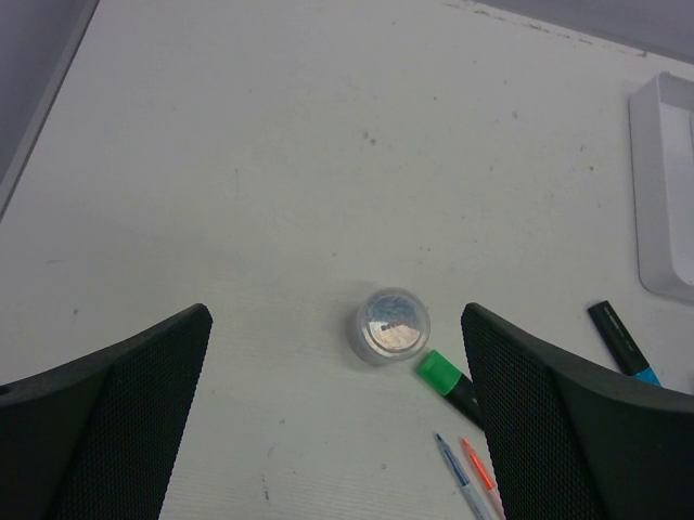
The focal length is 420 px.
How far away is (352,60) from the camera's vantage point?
0.469m

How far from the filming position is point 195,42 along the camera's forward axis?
44.0 cm

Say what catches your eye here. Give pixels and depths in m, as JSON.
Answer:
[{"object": "green-capped highlighter", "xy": [447, 378], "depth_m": 0.366}]

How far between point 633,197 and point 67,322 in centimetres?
58.8

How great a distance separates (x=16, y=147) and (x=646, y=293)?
643 mm

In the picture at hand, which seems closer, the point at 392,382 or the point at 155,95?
the point at 392,382

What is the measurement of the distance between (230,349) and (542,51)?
0.511 m

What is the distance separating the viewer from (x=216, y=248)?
380 millimetres

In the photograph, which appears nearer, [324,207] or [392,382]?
[392,382]

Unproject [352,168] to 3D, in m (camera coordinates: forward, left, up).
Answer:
(0.429, 0.001, 0.096)

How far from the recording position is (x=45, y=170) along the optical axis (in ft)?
1.226

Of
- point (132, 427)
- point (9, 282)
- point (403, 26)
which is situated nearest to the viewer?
point (132, 427)

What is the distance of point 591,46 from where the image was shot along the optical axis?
547 mm

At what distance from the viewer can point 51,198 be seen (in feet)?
1.206

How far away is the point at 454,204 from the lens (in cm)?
43.8

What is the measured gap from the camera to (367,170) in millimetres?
431

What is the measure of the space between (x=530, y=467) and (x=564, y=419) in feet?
0.071

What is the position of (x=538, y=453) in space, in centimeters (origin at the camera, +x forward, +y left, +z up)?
(9.3, -4.1, -4.2)
